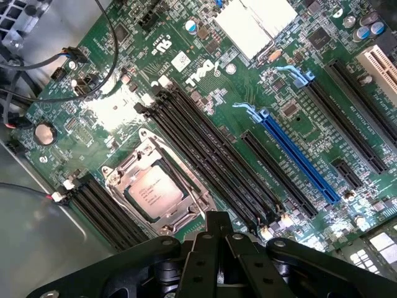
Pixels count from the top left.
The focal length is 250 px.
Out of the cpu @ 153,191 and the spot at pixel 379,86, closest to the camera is the spot at pixel 379,86.
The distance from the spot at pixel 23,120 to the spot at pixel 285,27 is 249 mm.
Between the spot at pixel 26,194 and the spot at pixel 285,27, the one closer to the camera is the spot at pixel 285,27.
